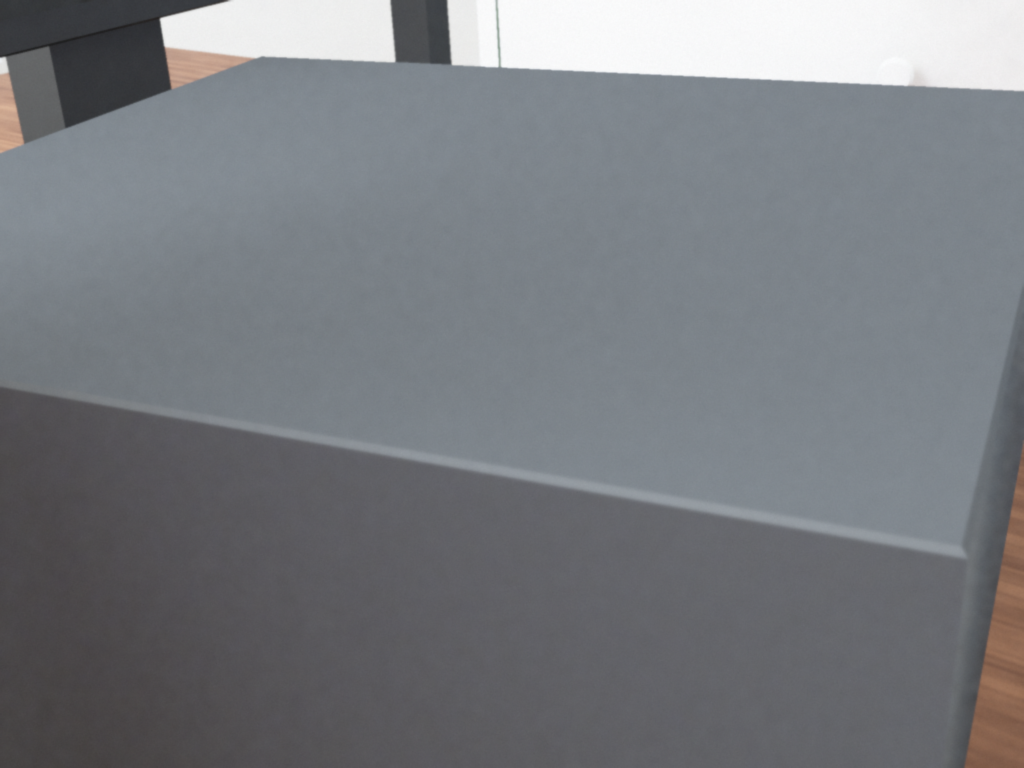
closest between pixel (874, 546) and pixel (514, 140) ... Pixel (874, 546)
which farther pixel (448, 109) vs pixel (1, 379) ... Pixel (448, 109)
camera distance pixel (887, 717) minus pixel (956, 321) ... -3.9 cm
